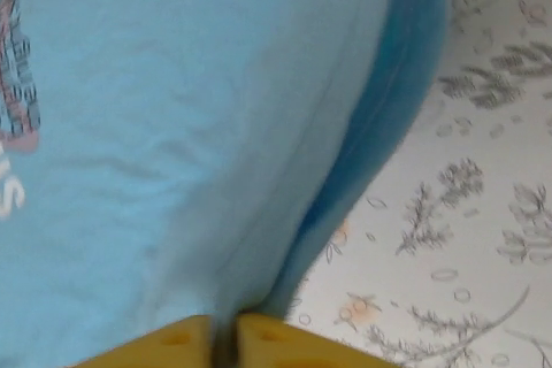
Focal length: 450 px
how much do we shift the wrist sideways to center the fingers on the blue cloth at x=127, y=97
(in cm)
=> 5.3 to the left
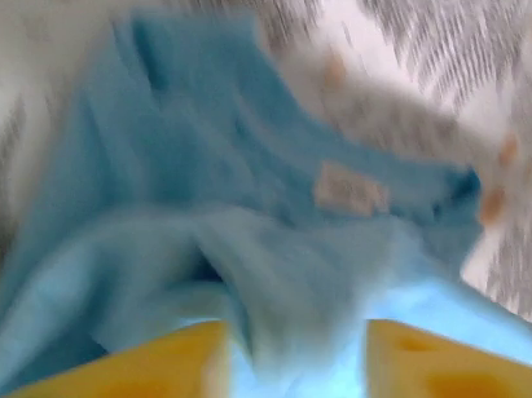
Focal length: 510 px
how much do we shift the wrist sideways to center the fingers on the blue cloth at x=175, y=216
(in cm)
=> 3.3 to the left
